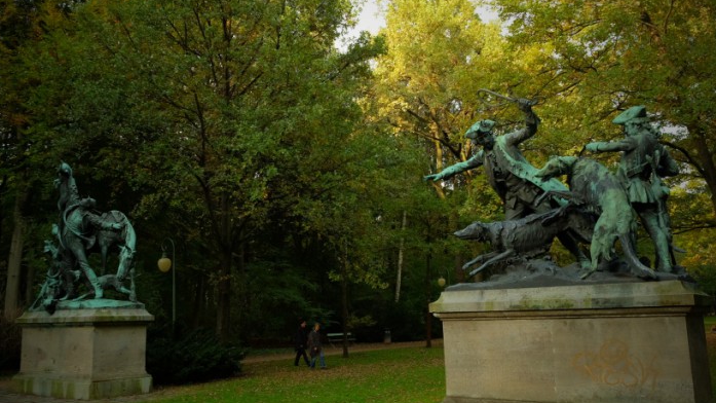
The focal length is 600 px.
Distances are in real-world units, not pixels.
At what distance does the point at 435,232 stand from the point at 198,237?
37.8ft

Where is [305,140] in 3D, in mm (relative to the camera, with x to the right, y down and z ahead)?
(-1653, -1916, 18722)

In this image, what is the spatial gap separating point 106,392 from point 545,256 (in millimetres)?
9487

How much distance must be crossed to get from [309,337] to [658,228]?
1376 cm

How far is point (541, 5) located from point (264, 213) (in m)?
9.71

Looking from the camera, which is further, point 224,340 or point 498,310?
point 224,340

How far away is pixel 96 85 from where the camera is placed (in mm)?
16208

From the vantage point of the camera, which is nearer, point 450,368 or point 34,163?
point 450,368

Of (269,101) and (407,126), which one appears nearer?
(269,101)

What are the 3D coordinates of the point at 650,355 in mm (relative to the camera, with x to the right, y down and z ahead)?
(3519, 1851, 7410)

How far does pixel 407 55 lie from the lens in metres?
25.2

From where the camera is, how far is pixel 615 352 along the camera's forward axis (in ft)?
24.9

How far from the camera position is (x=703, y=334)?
816cm

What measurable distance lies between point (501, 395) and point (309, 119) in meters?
10.4

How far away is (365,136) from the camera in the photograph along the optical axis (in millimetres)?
19112

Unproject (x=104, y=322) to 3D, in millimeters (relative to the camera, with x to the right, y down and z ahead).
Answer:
(-5445, 2588, 12605)

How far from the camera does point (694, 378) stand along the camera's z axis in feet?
23.8

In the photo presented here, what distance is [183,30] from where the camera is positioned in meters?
17.3

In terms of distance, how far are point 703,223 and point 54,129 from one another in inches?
743

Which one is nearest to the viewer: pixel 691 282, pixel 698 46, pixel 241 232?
pixel 691 282

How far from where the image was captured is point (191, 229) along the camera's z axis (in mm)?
22912

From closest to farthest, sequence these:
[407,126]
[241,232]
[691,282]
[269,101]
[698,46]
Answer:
[691,282] < [698,46] < [269,101] < [241,232] < [407,126]

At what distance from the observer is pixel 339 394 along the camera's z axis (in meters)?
13.0
